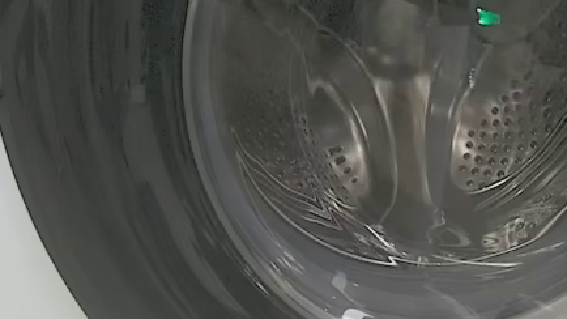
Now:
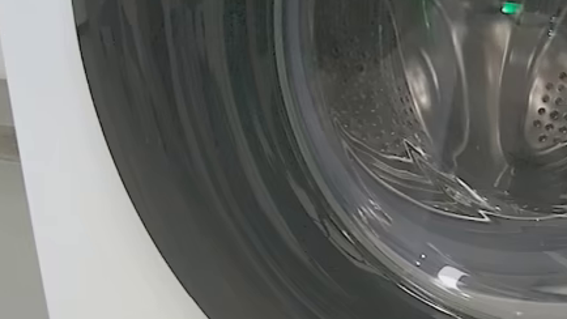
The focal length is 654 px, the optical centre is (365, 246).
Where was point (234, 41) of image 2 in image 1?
[149, 101]
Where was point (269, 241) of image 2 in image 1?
[192, 289]
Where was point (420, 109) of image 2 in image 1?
[342, 158]
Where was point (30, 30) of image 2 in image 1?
out of view
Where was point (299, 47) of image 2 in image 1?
[214, 105]
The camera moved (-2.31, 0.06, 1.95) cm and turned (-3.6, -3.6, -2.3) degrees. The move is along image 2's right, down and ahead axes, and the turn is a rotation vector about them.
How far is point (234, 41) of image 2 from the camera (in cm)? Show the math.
Same point in image 1: (149, 101)
Lens distortion: small
Without the rotation = (149, 101) rotated by (3.6, 3.6, 2.3) degrees = (197, 53)
Disparity in x = 197 - 234 = -37 px
Pixels from centre = 197 - 365 = -168 px
Depth = (focal length · move right - pixels from centre · move ahead) / disparity = (654 · (-2.31) - (-168) · 1.95) / (-37) = (-1510.74 - (-327.6)) / (-37) = -1183.14 / (-37) = 32.0 cm
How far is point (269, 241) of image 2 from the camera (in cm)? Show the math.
Same point in image 1: (192, 289)
Lens distortion: small
Without the rotation = (192, 289) rotated by (3.6, 3.6, 2.3) degrees = (235, 241)
Disparity in x = 235 - 269 = -34 px
Pixels from centre = 235 - 365 = -130 px
Depth = (focal length · move right - pixels from centre · move ahead) / disparity = (654 · (-2.31) - (-130) · 1.95) / (-34) = (-1510.74 - (-253.5)) / (-34) = -1257.24 / (-34) = 37.0 cm
